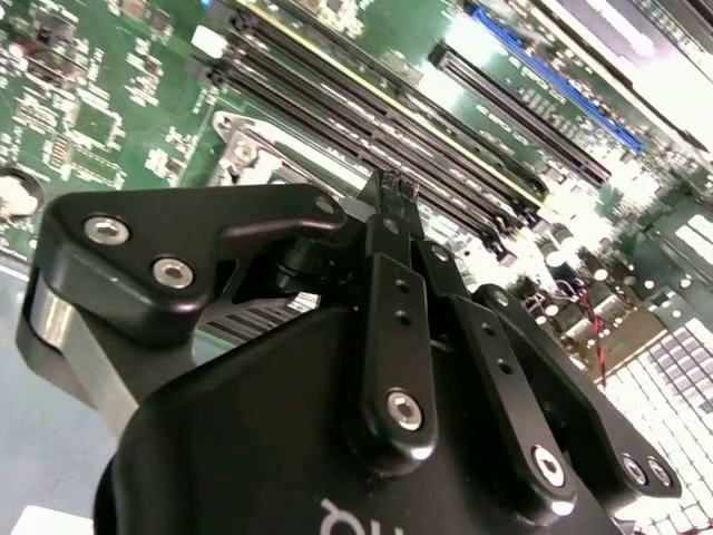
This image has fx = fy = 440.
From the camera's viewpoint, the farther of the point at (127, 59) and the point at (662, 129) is the point at (127, 59).
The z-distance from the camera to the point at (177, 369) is 7.2 cm.
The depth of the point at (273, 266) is 11.3 cm.
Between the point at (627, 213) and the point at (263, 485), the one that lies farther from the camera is the point at (627, 213).
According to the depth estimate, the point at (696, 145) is 11.5 cm from the camera.
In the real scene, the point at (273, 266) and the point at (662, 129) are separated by 10.6 cm, point to point.
